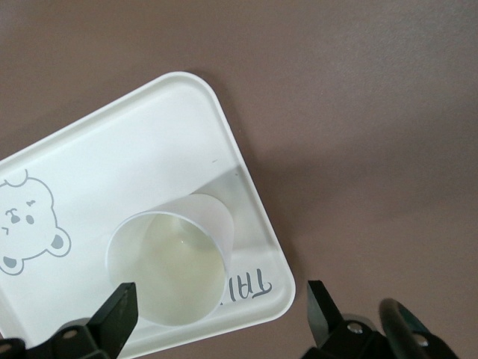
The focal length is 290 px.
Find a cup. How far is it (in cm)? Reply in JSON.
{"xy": [172, 248], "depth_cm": 24.6}
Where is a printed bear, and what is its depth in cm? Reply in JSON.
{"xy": [30, 232], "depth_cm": 28.0}
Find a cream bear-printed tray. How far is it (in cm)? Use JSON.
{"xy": [158, 146], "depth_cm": 24.3}
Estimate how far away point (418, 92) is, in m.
0.208
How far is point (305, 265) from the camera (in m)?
0.246
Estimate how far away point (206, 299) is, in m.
0.185
